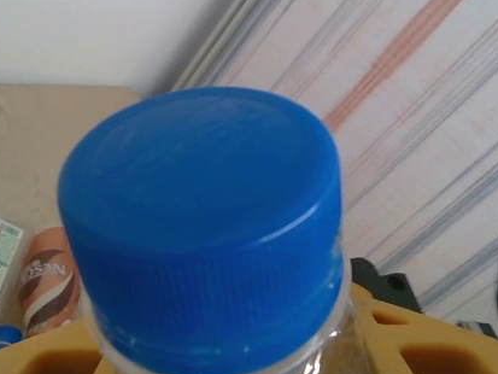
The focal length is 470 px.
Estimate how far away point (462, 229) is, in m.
0.68
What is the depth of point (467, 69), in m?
0.66
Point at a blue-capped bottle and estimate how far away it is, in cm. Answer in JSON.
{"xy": [199, 197], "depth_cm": 5.5}
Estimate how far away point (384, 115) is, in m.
0.73
